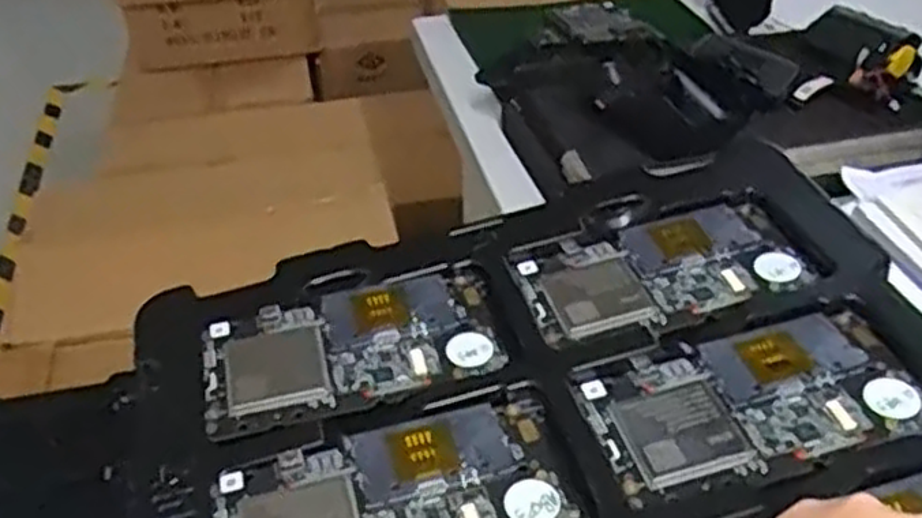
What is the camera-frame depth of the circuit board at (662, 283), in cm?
41.9
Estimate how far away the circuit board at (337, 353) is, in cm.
39.8
